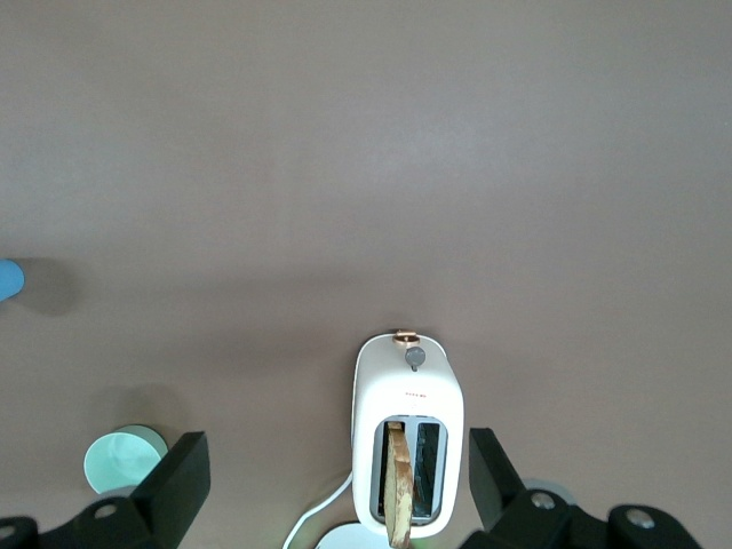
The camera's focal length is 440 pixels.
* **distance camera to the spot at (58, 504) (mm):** 733
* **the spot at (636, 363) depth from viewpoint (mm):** 677
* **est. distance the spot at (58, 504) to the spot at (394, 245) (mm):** 705
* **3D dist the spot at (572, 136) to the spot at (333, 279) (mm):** 396
